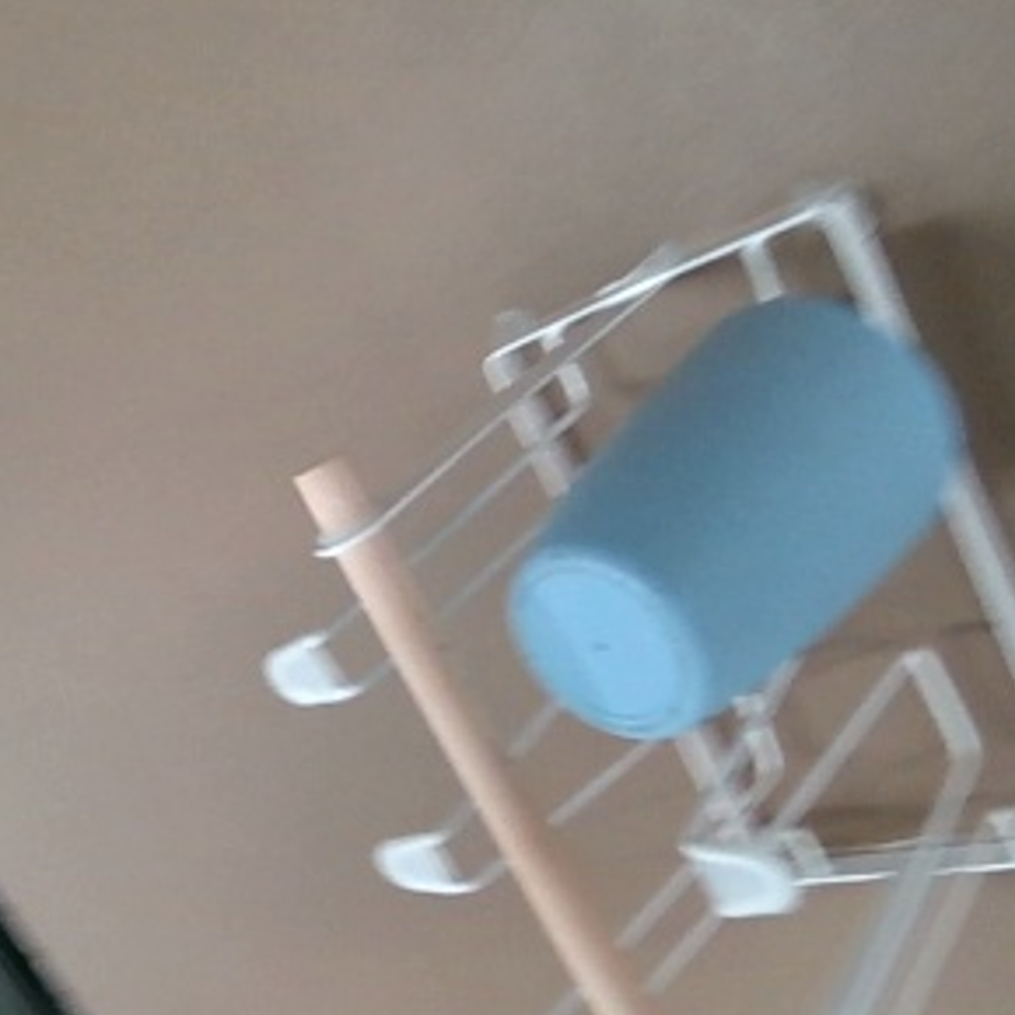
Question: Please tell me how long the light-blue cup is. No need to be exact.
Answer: Around 12 centimetres.

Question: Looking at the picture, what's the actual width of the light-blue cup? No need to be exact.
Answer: Around 7 centimetres.

